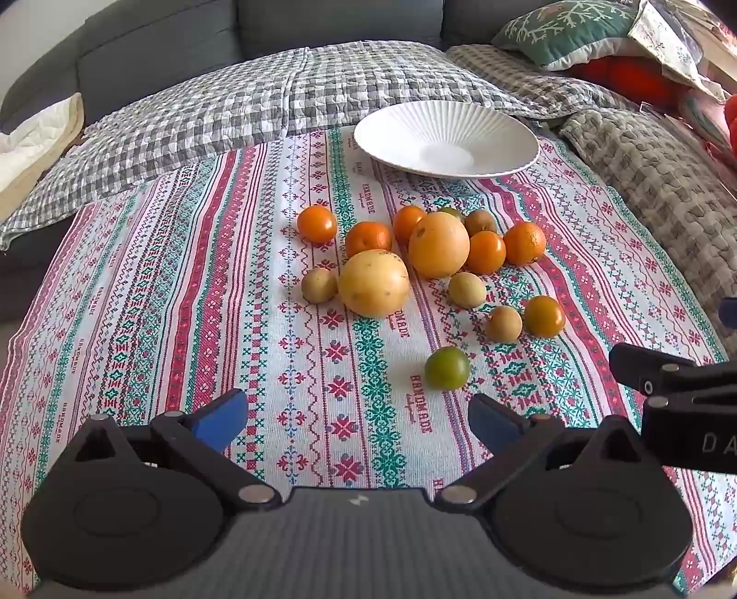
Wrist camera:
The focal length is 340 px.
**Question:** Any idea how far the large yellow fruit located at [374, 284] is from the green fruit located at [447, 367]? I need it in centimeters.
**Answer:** The distance is about 7.4 cm.

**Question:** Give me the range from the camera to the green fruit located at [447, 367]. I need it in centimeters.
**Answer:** I'd say 20.0 cm.

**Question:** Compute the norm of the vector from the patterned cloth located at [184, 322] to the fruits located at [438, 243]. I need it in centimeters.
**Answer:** They're about 21.5 cm apart.

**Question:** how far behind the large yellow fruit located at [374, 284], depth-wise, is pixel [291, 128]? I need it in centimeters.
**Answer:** That's about 20.4 cm.

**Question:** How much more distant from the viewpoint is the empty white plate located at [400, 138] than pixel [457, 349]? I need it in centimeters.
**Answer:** My estimate is 17.7 cm.

